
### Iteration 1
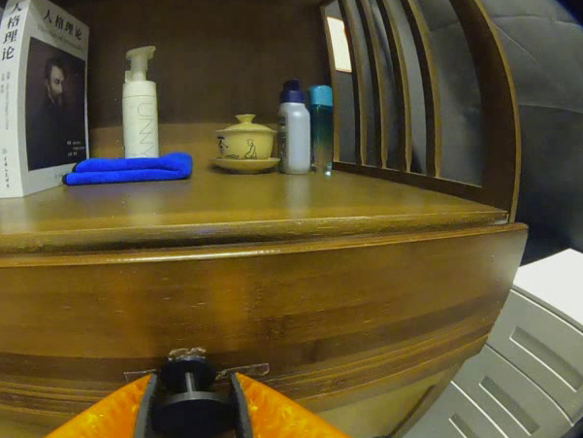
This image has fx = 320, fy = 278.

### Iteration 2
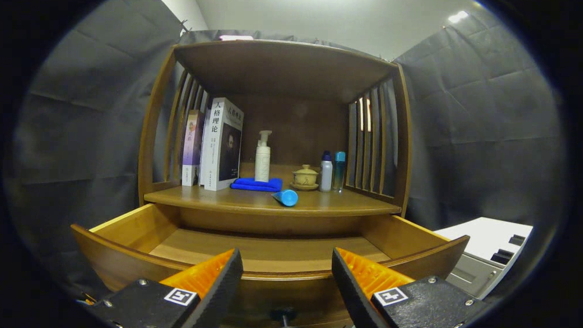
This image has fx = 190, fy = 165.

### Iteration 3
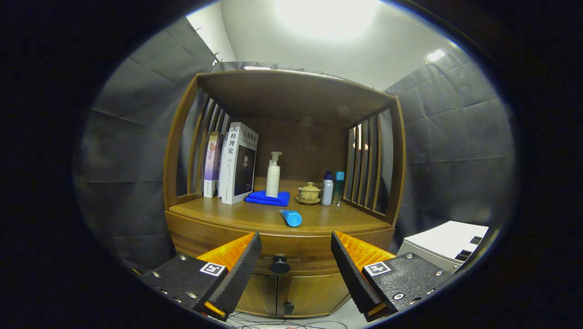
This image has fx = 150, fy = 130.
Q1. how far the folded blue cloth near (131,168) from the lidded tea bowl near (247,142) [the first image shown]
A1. 14.0 cm.

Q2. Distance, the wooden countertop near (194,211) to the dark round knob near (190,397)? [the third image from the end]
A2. 11.1 cm.

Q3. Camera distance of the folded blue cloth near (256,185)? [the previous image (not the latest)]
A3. 51.2 cm.

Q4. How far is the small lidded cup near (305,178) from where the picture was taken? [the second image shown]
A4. 55.6 cm.

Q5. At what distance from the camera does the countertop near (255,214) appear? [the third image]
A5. 34.0 cm.

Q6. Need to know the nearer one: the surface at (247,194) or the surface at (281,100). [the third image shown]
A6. The surface at (281,100).

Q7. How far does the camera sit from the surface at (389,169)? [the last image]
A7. 101.7 cm.

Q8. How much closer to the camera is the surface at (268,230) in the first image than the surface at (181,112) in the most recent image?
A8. 8.8 cm.

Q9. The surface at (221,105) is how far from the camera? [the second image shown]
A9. 44.7 cm.

